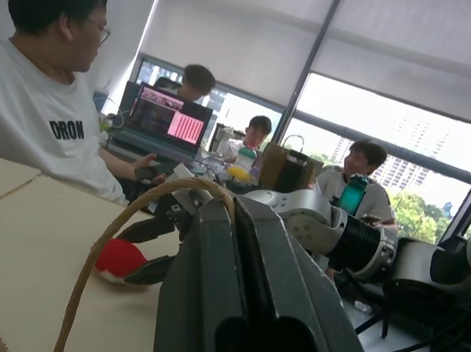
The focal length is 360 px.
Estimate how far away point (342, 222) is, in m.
0.38
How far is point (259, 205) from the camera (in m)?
0.09
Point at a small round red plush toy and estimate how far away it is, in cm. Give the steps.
Location: (125, 252)
Endpoints: (102, 276), (134, 246)
Span in pixels = √((134 − 102)² + (276 − 246)²) = 44 px
True span ≈ 5.3 cm
Distance from the camera = focal length × true span ÷ span in pixels = 360 × 5.3 ÷ 44 = 43.4 cm
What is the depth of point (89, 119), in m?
1.01
